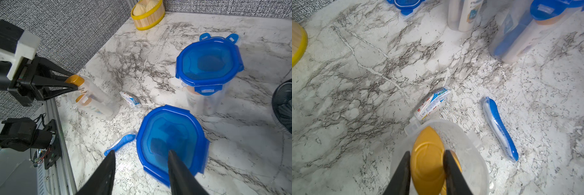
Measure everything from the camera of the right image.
Query: Left or right: which way must the jaws travel to line up with the blue toothbrush at pixel [500, 130]?
Result: right
Query: The toothpaste tube at pixel [432, 103] closer than 9 centimeters to the fingertips?
Result: no
Query: The blue toothbrush at pixel [500, 130] — how far ahead of the fingertips along the approach axis (centimeters)?
Result: approximately 10.0 centimeters
